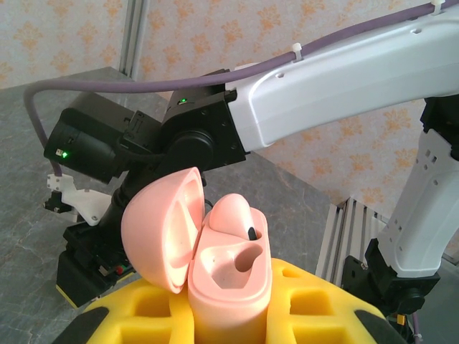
Prompt: Depth check: which is nearer the camera, the salmon-pink earbud or the lid?
[A] the lid
[B] the salmon-pink earbud
Response: A

Prompt: How wide should I open the fingers to get around the salmon-pink earbud? [m]
Response: 0.013 metres

Prompt: What depth does the camera see the salmon-pink charging case at?
[A] 0.047 metres
[B] 0.070 metres
Response: B

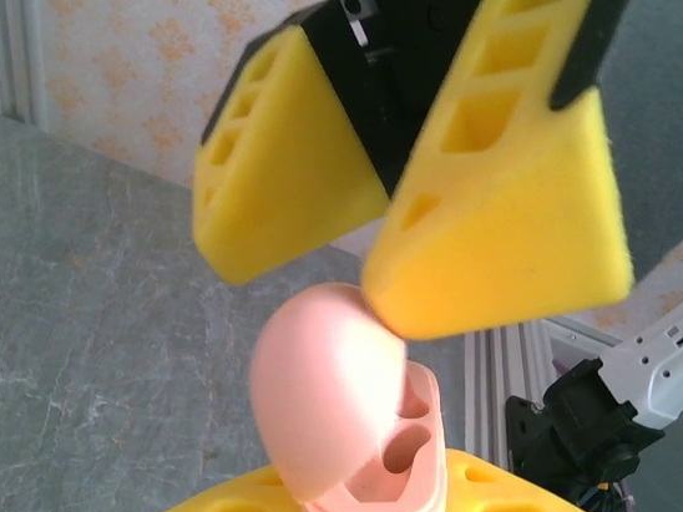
Prompt: How wide should I open the fingers to get around the lid?
[A] 0.014 metres
[B] 0.025 metres
[C] 0.081 metres
[D] 0.045 metres
Response: B

Prompt: What depth does the camera see the lid at?
[A] 0.063 metres
[B] 0.035 metres
[C] 0.113 metres
Response: A

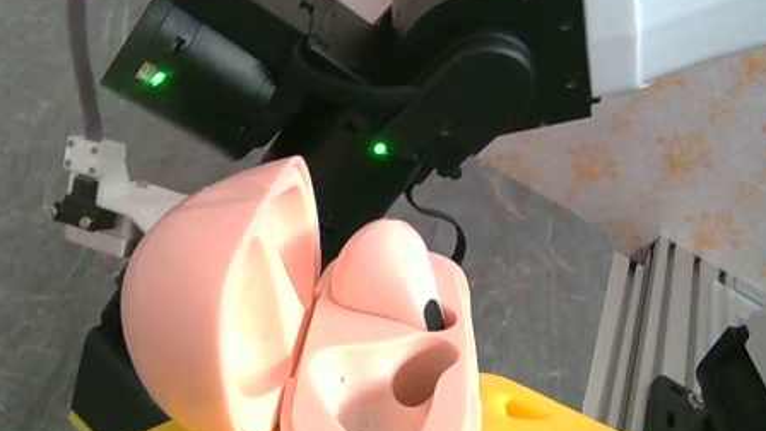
Prompt: What depth does the camera see the salmon-pink charging case at?
[A] 0.033 metres
[B] 0.069 metres
[C] 0.048 metres
[D] 0.023 metres
Response: B

